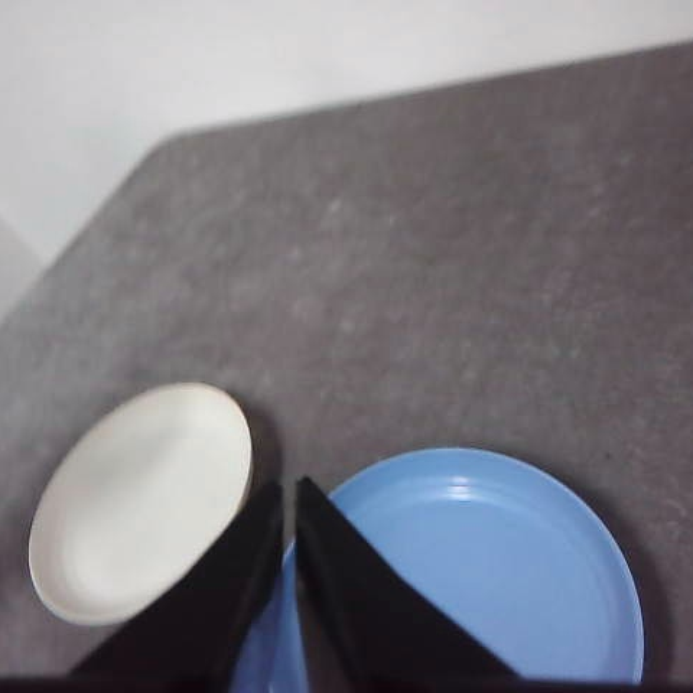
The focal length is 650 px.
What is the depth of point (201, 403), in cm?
54.4
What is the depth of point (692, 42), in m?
0.589
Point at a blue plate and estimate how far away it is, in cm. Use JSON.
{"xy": [481, 530], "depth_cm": 38.5}
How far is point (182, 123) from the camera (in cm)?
99.3
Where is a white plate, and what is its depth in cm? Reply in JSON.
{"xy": [150, 484], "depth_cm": 53.1}
